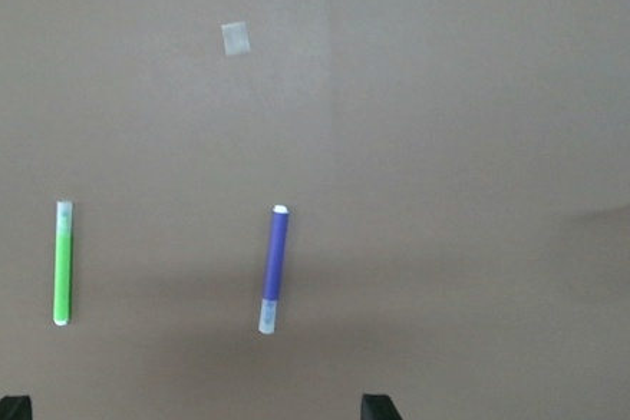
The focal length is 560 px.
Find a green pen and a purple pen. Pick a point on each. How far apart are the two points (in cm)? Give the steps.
Green pen: at (65, 264), depth ≈ 58.1 cm
Purple pen: at (273, 270), depth ≈ 56.5 cm
Difference in the image plane ≈ 21.6 cm
Depth difference = 58.1 − 56.5 = 1.6 cm
Total distance = √(difference in the image plane² + depth difference²) = √(21.6² + 1.6²) = 21.7 cm
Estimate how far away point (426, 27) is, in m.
0.536
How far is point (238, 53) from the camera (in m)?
0.554
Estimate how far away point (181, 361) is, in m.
0.589
